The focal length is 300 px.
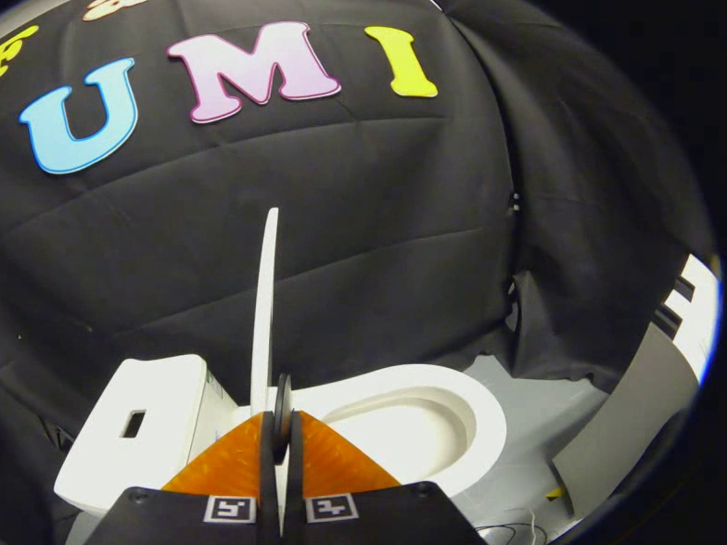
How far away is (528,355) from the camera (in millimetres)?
1075

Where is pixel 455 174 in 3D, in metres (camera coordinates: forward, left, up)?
(0.826, -0.285, 0.324)

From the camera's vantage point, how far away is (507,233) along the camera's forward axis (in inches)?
38.83

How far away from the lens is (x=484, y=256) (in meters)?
0.967

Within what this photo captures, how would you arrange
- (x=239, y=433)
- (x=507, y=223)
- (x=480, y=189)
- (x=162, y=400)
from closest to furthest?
1. (x=239, y=433)
2. (x=162, y=400)
3. (x=480, y=189)
4. (x=507, y=223)

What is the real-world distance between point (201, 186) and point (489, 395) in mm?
758

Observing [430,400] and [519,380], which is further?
[519,380]

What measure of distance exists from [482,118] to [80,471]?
1287 millimetres

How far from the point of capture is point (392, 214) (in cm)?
78.0

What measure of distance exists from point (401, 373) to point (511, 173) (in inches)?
32.95

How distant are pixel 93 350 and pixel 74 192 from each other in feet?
1.590

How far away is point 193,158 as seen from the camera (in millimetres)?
543

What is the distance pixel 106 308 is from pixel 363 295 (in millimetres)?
670

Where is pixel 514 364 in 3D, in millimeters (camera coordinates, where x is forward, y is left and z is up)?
(1105, -654, -406)

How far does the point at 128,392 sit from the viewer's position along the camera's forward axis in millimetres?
334

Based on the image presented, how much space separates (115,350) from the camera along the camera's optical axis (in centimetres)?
56.7

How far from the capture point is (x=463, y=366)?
1.109m

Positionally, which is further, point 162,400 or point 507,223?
point 507,223

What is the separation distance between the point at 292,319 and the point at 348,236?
277 millimetres

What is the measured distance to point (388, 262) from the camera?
2.678 ft

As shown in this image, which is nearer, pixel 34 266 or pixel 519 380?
pixel 34 266

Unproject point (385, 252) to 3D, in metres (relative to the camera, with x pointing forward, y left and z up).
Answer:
(0.804, -0.059, 0.060)

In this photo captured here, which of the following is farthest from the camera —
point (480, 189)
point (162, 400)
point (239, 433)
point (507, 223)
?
point (507, 223)
